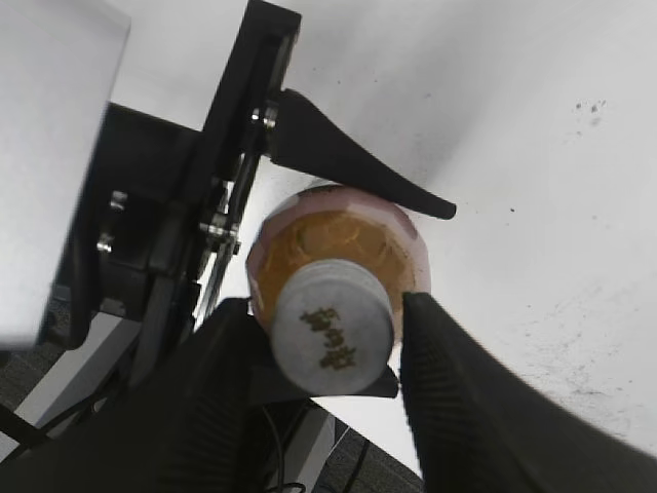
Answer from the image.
three-part TCP move to the grey cap - Right 0.1cm, then up 0.9cm, then back 0.9cm.
the bottle gripper-relative location - Left 0.2cm, then up 0.7cm, then forward 2.9cm.
